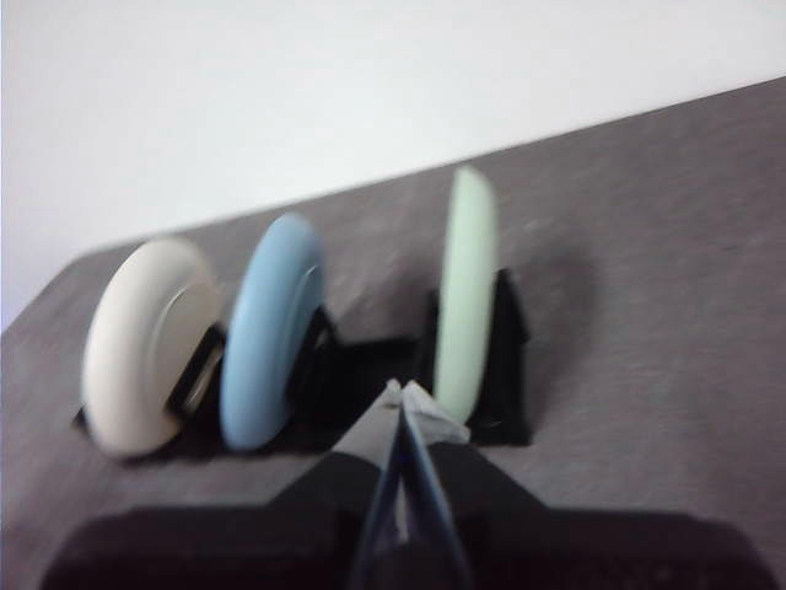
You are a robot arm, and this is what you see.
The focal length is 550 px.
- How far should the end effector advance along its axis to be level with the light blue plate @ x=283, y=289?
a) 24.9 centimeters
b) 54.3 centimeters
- a
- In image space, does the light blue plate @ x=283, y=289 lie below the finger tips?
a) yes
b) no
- b
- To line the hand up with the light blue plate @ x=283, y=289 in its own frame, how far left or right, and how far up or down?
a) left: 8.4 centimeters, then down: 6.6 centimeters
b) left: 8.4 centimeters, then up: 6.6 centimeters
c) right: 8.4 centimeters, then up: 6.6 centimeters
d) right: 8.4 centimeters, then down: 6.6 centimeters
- a
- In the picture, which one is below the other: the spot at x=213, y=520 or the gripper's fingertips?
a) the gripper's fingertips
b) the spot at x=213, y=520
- b
